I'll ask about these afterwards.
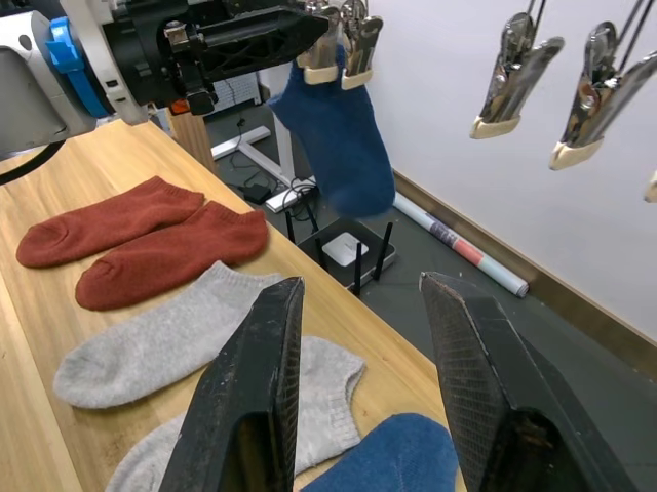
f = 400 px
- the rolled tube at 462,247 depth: 116 cm.
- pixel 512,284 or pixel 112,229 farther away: Pixel 512,284.
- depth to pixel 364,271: 103 cm.
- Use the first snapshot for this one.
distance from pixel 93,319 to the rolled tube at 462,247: 100 cm.
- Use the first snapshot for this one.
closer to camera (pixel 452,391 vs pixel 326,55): Pixel 452,391.
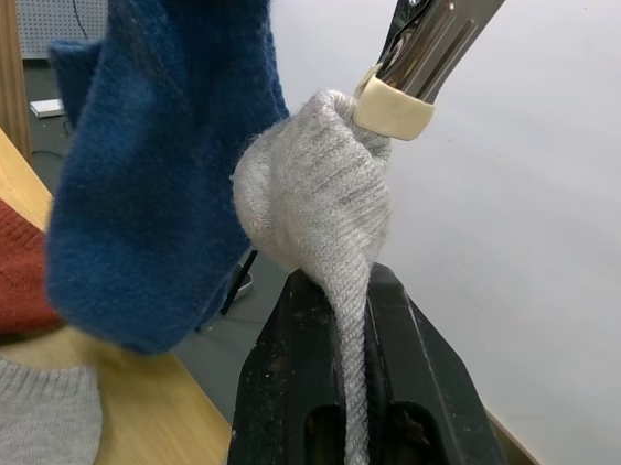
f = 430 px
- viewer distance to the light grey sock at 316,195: 7 cm.
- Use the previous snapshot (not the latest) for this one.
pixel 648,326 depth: 92 cm.
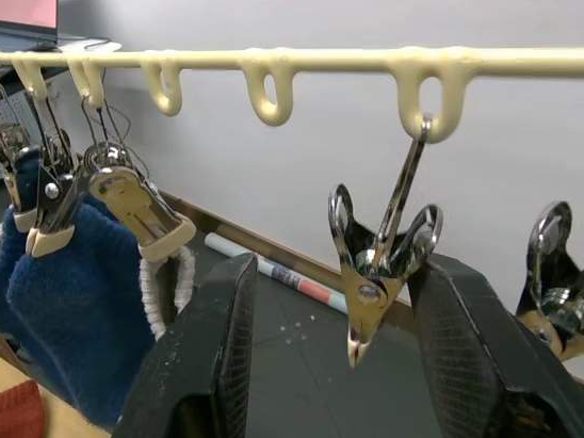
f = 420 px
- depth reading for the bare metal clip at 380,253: 9 cm.
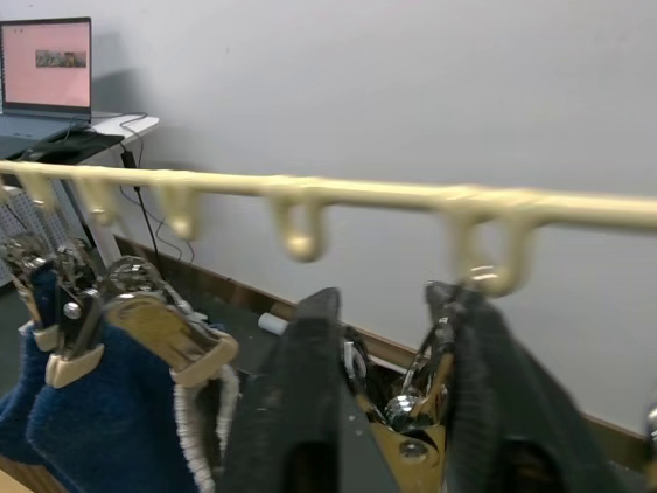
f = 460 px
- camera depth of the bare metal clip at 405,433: 8 cm.
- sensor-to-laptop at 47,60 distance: 105 cm.
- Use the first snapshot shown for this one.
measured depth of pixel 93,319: 36 cm.
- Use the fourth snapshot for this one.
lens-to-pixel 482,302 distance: 9 cm.
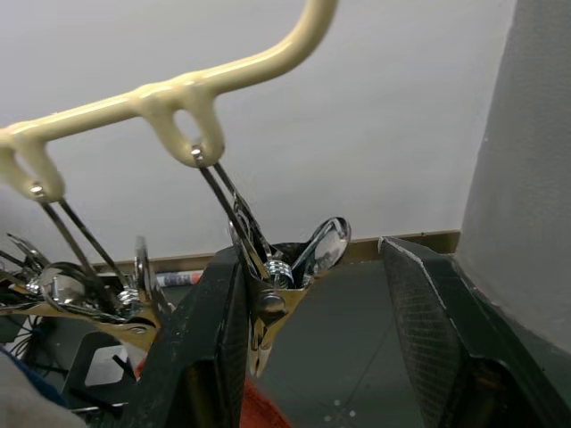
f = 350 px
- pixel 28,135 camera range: 9 cm.
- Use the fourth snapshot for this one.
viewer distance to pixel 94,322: 16 cm.
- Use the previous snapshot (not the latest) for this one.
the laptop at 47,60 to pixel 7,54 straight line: 14 cm.
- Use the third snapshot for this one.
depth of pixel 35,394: 29 cm.
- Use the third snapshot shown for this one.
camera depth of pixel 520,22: 63 cm.
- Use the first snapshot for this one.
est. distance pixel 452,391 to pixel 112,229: 44 cm.
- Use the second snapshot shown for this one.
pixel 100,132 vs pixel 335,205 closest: Pixel 335,205.
